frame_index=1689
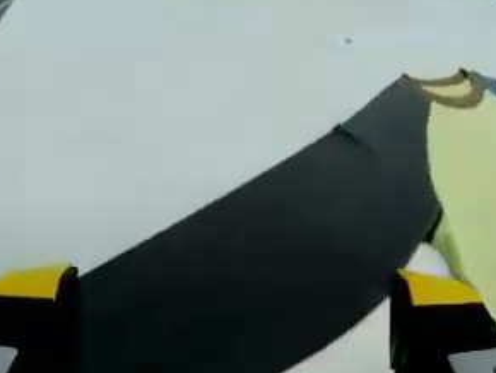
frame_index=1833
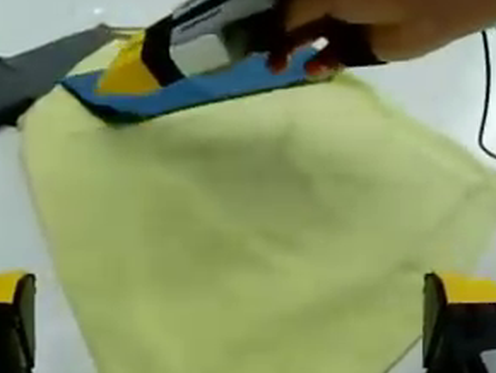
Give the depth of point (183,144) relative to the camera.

25cm

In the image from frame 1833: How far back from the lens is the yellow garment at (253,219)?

21cm

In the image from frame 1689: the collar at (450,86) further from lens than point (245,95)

yes

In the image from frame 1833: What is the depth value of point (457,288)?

9cm

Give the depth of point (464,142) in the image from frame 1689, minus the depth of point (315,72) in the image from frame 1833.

8cm

